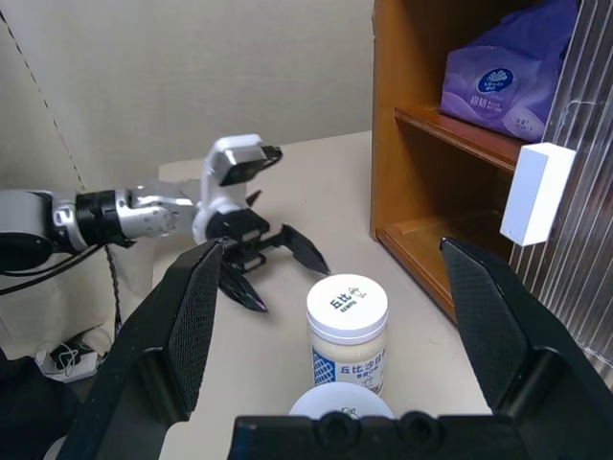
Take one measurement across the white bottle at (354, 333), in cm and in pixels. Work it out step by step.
Real size ≈ 4.7 cm
Endpoints: (309, 333), (385, 333)
Apparent size = 385 - 309 = 76 px
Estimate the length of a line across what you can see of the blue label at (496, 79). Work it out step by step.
Real size ≈ 2.5 cm
Endpoints: (479, 81), (513, 78)
Apparent size = √((513 - 479)² + (81 - 78)²) = 34 px
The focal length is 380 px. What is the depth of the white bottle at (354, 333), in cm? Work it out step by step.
Distance = focal length × real size / apparent size = 380 × 4.7 / 76 = 23.5 cm
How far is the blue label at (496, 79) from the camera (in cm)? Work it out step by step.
Distance = focal length × real size / apparent size = 380 × 2.5 / 34 = 27.9 cm
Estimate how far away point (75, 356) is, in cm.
104.5
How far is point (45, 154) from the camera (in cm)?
87.3
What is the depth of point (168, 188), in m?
0.403
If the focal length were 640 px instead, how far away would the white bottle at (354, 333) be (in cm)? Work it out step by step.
Distance = focal length × real size / apparent size = 640 × 4.7 / 76 = 39.6 cm
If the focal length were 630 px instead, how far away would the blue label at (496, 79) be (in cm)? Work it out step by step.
Distance = focal length × real size / apparent size = 630 × 2.5 / 34 = 46.3 cm
